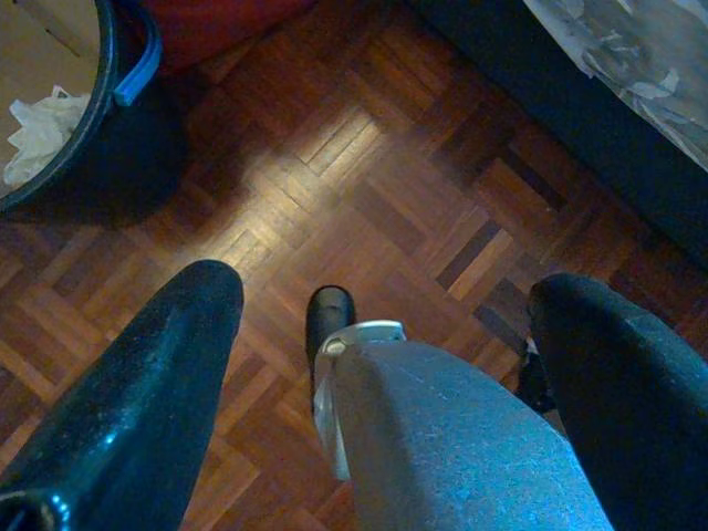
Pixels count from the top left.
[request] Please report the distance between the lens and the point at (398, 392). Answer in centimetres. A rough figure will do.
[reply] 16 centimetres
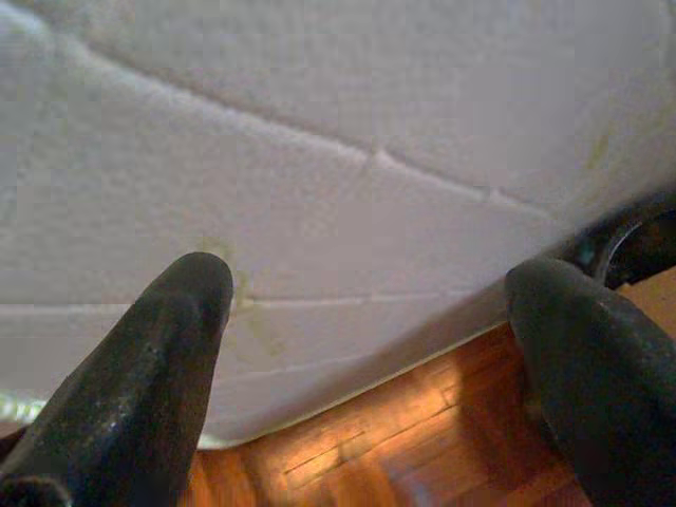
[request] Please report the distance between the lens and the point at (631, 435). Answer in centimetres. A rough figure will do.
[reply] 6 centimetres
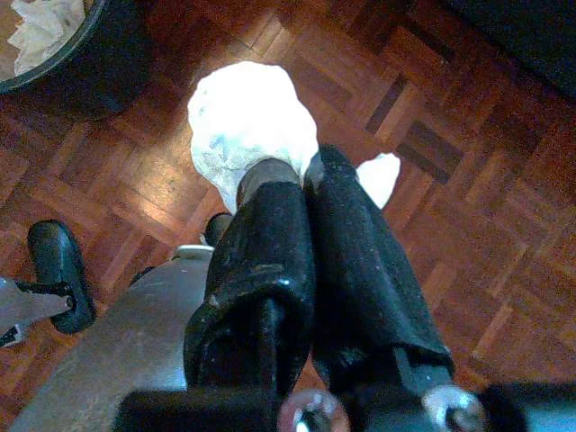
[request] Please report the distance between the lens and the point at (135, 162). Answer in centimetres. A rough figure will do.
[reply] 63 centimetres
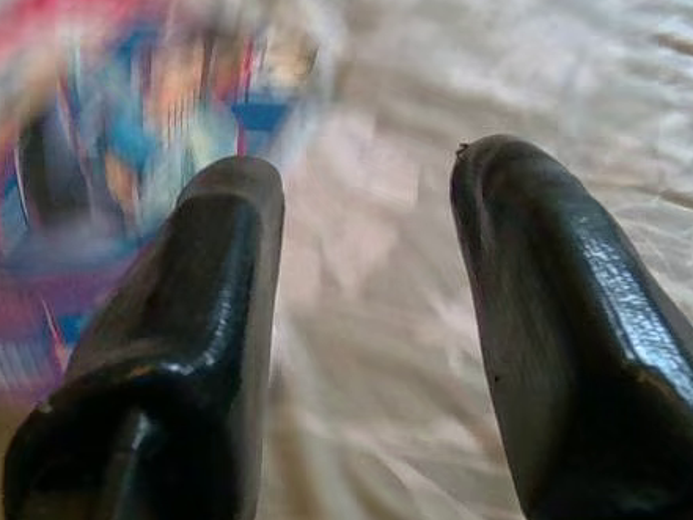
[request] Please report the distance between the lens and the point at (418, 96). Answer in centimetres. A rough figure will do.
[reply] 33 centimetres
